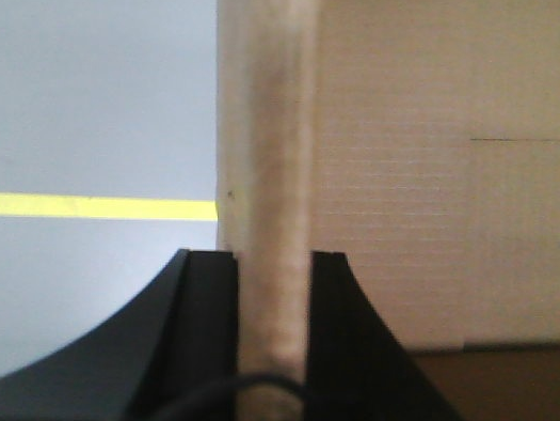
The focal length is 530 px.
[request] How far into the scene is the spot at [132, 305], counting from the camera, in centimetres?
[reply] Approximately 8.8 centimetres
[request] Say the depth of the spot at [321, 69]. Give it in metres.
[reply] Approximately 0.299 metres
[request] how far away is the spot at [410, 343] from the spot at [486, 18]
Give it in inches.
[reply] Approximately 7.6 inches
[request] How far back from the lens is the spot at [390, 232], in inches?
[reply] Approximately 12.2 inches
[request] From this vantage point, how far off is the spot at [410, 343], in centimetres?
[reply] Approximately 32.0 centimetres
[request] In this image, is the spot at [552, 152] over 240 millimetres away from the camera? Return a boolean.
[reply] True
